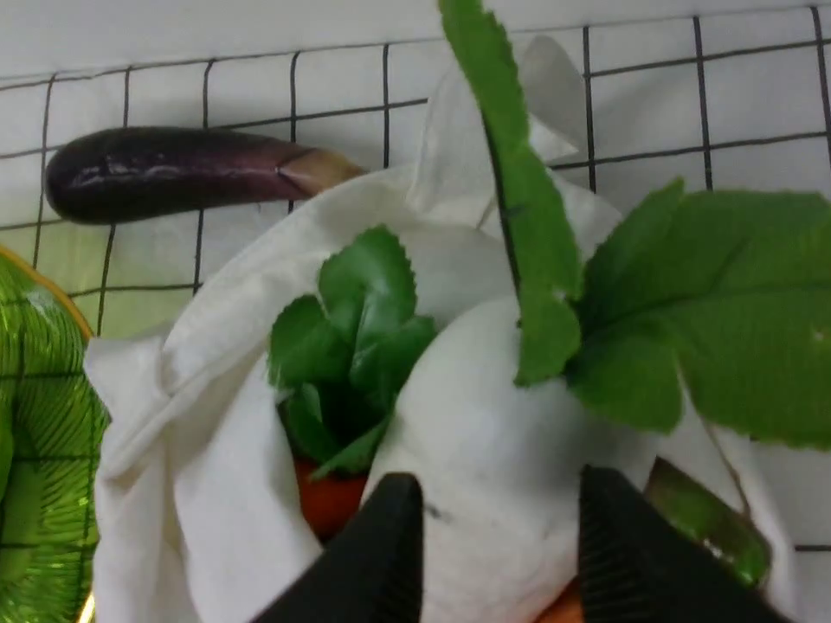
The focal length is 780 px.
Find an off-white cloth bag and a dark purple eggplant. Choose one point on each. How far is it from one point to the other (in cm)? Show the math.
Off-white cloth bag: pixel (187, 451), depth ≈ 22.0 cm
Dark purple eggplant: pixel (170, 170), depth ≈ 35.2 cm
Gap in the image plane ≈ 11.8 cm
Depth gap = 35.2 - 22.0 = 13.2 cm
Distance = √(gap in the image plane² + depth gap²) = √(11.8² + 13.2²) = 17.7 cm
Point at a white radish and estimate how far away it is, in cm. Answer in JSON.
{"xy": [490, 451], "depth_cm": 13.6}
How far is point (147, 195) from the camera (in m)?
0.36
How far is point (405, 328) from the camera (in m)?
0.18
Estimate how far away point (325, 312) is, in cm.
18.6
